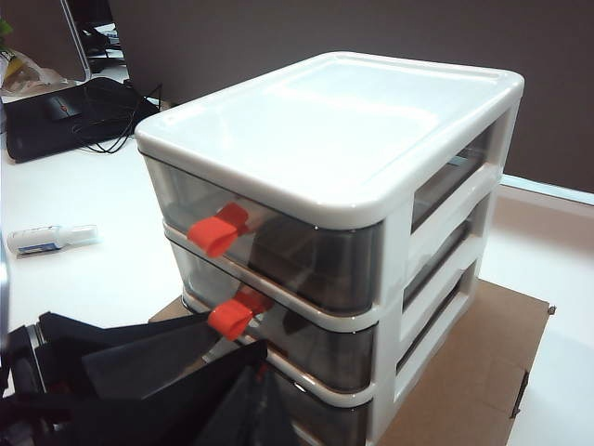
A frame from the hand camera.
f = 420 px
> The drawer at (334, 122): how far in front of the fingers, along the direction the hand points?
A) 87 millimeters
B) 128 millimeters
B
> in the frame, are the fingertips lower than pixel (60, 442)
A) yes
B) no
B
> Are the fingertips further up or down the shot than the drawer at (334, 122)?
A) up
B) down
B
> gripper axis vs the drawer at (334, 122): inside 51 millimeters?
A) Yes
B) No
A
